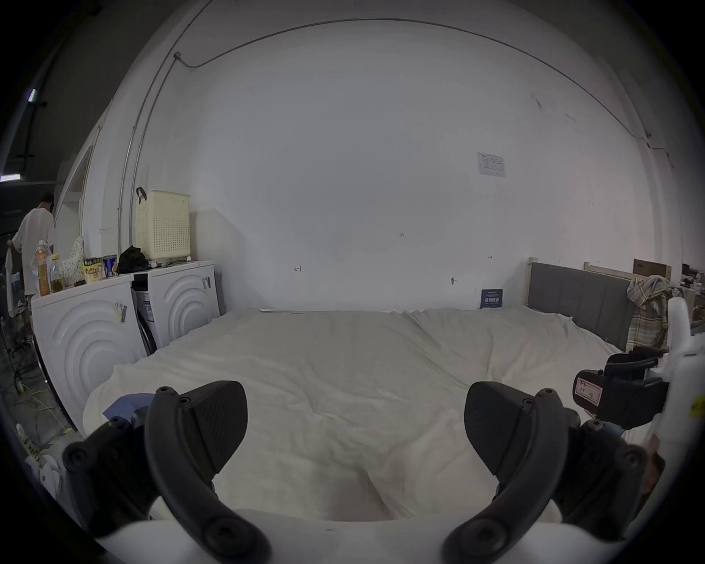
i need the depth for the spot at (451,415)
Somewhere near 39.4 centimeters.

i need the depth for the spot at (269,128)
Somewhere near 115.8 centimeters.

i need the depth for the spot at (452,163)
Somewhere near 110.3 centimeters.

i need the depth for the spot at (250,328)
Somewhere near 92.7 centimeters.

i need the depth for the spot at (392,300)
Somewhere near 127.8 centimeters.

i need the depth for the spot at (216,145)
Somewhere near 120.0 centimeters.

